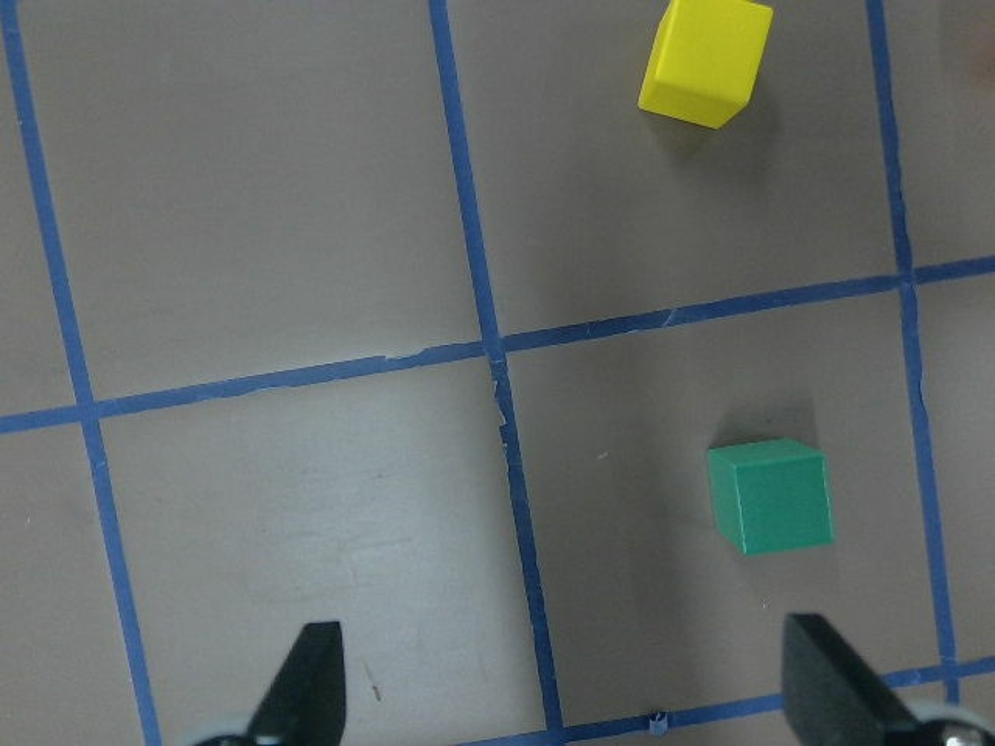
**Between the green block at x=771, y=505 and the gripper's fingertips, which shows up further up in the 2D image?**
The green block at x=771, y=505 is further up in the 2D image.

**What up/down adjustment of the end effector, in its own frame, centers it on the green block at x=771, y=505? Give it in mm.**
The TCP, moving up or down in the gripper's own frame to center on the green block at x=771, y=505, needs to go 33 millimetres down.

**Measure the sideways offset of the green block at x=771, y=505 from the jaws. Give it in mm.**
From here, 124 millimetres to the right.

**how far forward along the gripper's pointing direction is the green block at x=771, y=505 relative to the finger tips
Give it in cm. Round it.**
Close to 21 centimetres.

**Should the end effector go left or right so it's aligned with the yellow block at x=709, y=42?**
The yellow block at x=709, y=42? right.

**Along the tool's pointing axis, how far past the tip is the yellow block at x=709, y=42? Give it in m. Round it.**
Still 0.22 metres.

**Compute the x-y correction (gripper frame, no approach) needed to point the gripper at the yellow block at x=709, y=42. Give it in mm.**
It's 88 millimetres to the right and 199 millimetres up in the gripper's frame.

